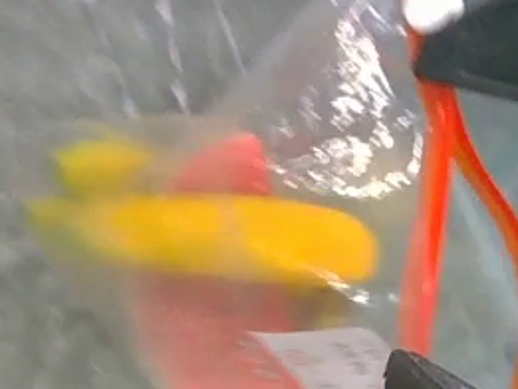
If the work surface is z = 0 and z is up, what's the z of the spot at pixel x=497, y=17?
About 311 millimeters
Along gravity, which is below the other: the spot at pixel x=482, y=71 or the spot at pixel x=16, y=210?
The spot at pixel x=16, y=210
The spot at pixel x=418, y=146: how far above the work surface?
About 271 millimeters
